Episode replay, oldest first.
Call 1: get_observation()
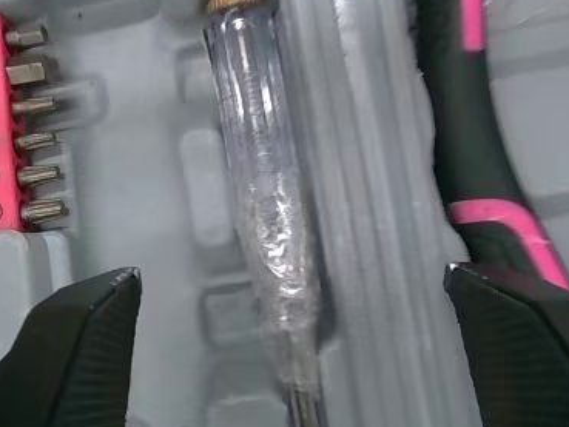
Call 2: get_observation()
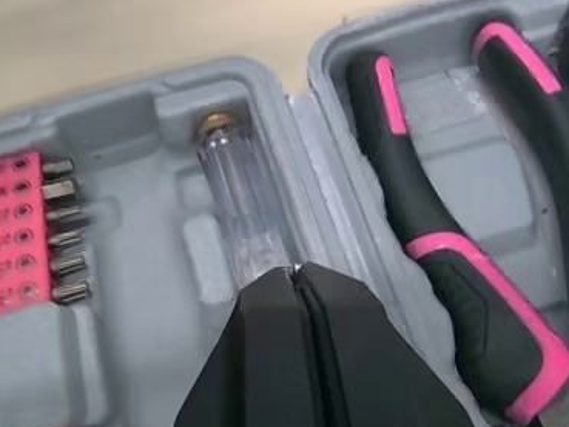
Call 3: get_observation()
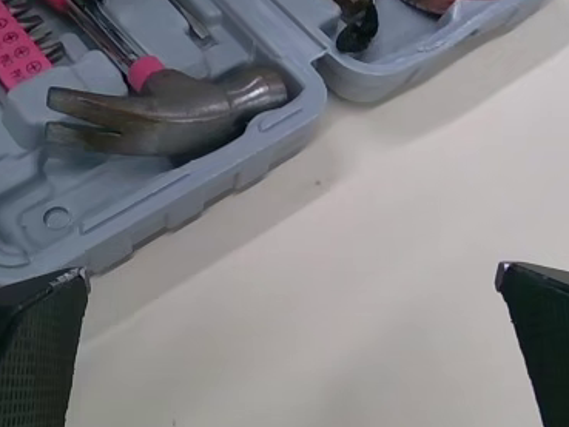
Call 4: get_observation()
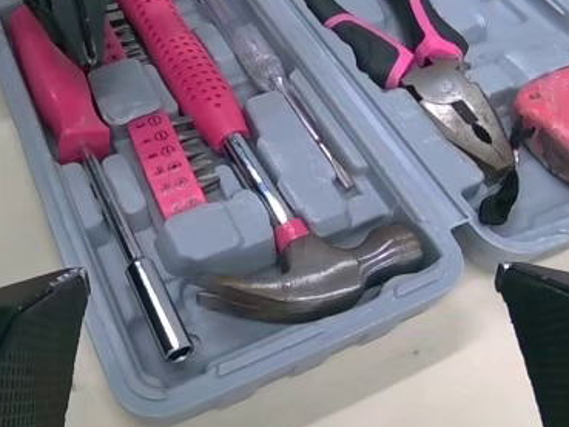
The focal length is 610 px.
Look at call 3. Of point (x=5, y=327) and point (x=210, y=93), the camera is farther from point (x=210, y=93).
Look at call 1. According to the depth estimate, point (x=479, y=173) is 119 mm from the camera.
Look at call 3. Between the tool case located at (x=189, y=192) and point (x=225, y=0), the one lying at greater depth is point (x=225, y=0).
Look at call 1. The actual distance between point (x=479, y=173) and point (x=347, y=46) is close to 35 mm.
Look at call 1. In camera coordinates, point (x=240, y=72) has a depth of 126 mm.
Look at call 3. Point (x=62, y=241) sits 160 mm from the camera.
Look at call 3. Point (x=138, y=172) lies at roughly 184 mm from the camera.
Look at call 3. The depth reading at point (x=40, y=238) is 170 mm.
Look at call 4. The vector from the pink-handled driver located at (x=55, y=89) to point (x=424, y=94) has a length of 146 mm.
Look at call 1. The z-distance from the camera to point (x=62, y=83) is 131 mm.
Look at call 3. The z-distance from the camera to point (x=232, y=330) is 170 mm.
